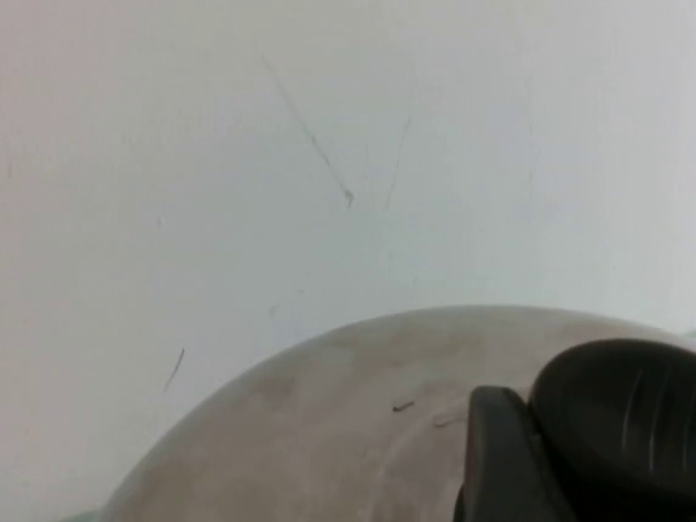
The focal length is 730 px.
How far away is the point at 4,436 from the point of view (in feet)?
1.270

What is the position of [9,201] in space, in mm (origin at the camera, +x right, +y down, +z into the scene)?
(-162, -28, 351)

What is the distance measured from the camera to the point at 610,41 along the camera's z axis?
547mm

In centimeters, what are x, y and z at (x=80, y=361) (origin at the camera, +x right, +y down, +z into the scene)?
(-14.6, 5.5, 40.0)

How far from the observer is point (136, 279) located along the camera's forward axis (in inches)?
15.93

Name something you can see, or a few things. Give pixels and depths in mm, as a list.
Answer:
- knob (646, 428): 101 mm

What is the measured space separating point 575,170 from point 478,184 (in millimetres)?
108

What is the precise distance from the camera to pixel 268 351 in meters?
0.484

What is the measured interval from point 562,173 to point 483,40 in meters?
0.155

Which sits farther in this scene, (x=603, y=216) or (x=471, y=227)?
(x=603, y=216)

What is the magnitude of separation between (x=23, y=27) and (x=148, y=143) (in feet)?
0.260

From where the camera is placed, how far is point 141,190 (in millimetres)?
390

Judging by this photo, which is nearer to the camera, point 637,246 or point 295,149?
point 295,149

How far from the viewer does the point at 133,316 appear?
41.2cm

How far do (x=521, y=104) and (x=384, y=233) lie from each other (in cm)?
13.4

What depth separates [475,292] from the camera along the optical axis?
1.916ft

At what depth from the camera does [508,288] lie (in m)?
0.607

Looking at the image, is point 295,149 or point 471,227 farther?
point 471,227
